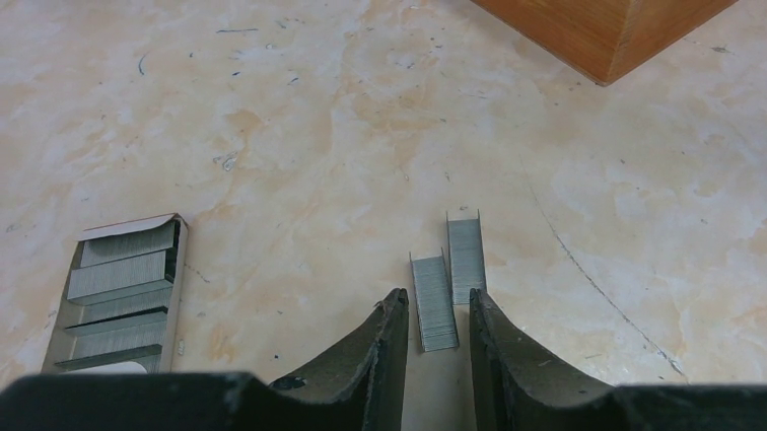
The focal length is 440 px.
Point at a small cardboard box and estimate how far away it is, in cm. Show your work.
Position in the image: (115, 324)
Edge pixels: (64, 287), (179, 301)
Size in the image = √((179 - 64)² + (301 - 287)²) = 116 px
Real size ≈ 4.5 cm
Distance = focal length × real size / size in the image = 440 × 4.5 / 116 = 17.1 cm
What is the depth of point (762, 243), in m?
0.16
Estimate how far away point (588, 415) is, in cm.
4.2
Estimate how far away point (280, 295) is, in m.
0.17
